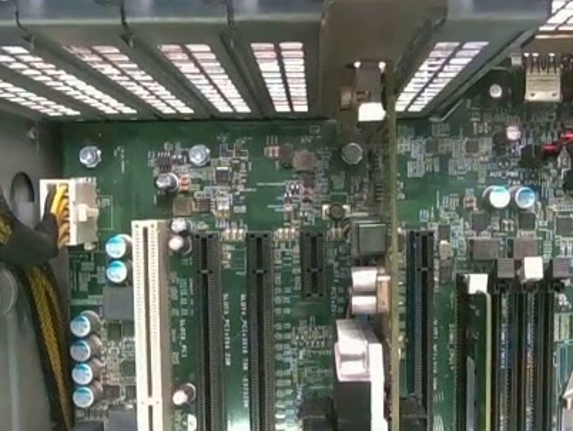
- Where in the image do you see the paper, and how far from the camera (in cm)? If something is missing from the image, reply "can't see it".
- can't see it
